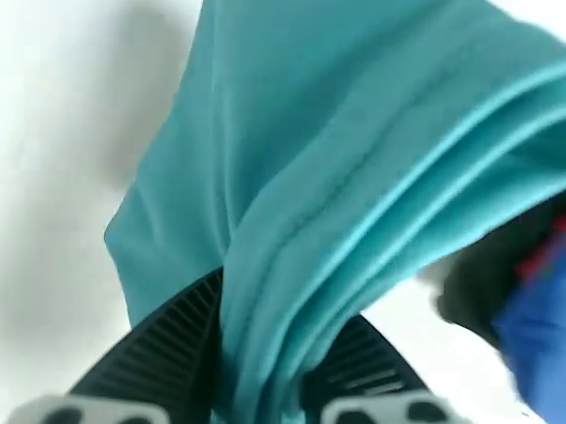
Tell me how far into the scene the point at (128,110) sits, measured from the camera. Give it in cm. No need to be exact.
I'd estimate 24 cm.

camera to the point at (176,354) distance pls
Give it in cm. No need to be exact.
9 cm.

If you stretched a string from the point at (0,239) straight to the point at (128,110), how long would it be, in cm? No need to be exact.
Around 10 cm, point to point.

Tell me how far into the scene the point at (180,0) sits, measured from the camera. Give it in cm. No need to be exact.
Its depth is about 24 cm.

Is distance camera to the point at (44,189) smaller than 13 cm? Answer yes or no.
No

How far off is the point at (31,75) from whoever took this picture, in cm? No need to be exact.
Maybe 24 cm.

